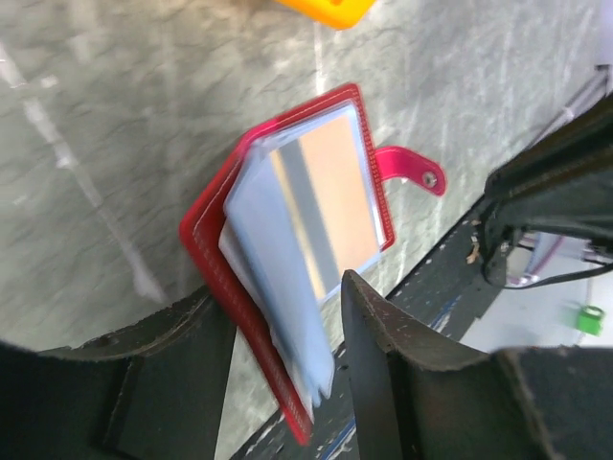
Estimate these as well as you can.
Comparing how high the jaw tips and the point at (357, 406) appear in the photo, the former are higher.
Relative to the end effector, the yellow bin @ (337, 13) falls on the right.
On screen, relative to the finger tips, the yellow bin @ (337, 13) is higher.
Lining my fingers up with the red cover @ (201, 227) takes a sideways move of 2.2 centimetres to the left.
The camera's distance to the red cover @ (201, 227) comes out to 10.3 centimetres.
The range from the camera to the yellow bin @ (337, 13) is 14.8 centimetres.
